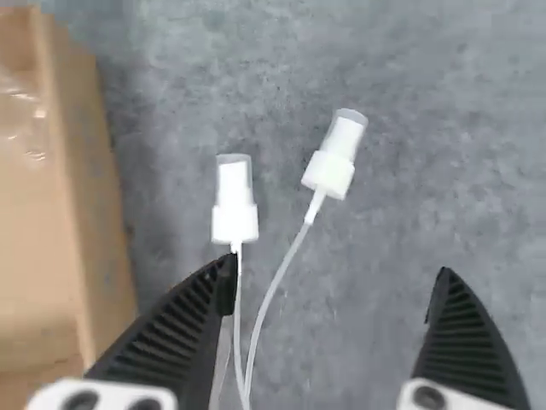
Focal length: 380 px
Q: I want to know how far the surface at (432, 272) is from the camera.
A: 21 cm
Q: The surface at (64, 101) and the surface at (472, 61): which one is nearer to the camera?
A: The surface at (64, 101)
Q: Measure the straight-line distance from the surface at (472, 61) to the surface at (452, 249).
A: 10 cm
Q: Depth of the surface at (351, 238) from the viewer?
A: 21 cm
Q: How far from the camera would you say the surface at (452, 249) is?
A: 21 cm
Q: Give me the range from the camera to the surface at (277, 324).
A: 20 cm
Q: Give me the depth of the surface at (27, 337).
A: 20 cm
